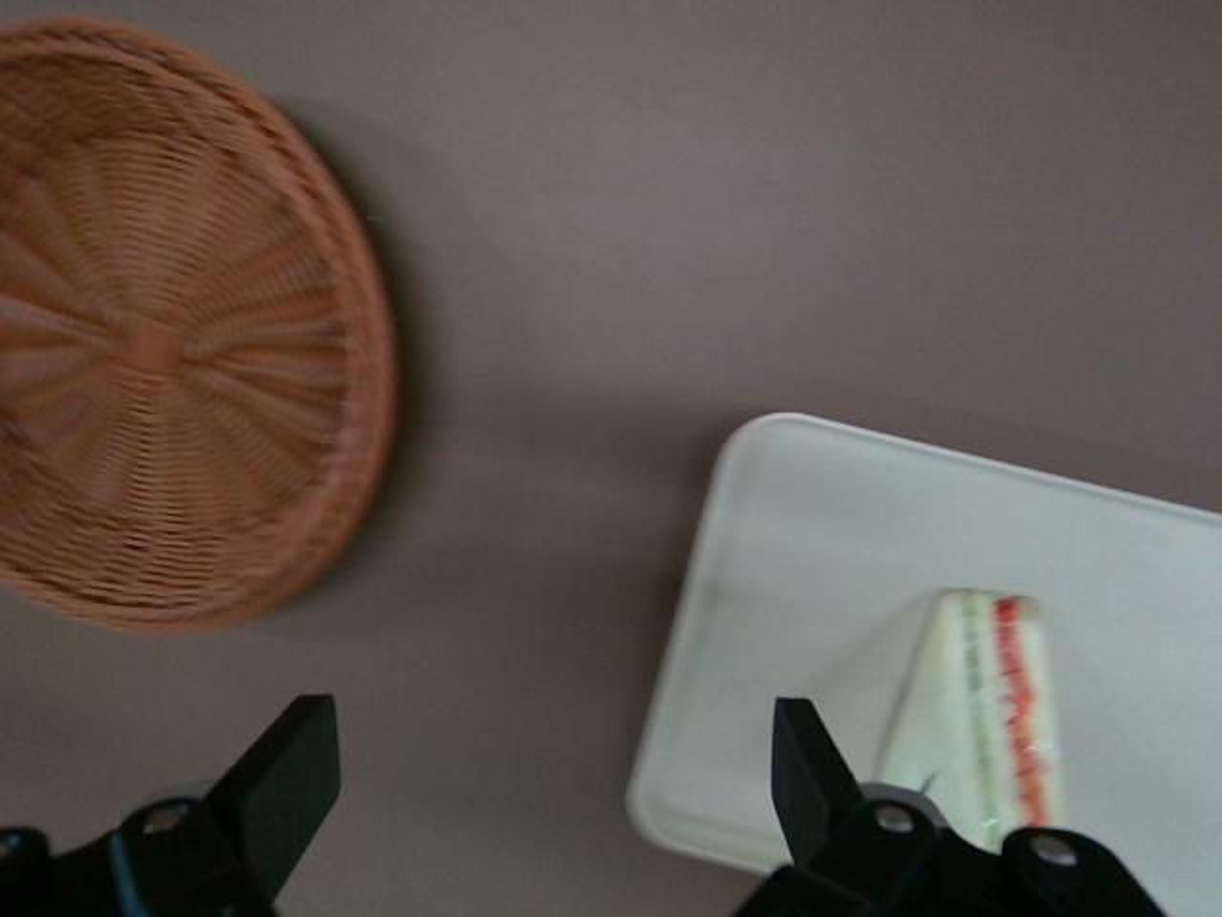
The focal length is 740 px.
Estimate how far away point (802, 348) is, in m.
0.367
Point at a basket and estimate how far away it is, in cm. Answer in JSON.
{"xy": [197, 333], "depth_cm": 39.4}
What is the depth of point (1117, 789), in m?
0.398
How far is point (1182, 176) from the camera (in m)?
0.332
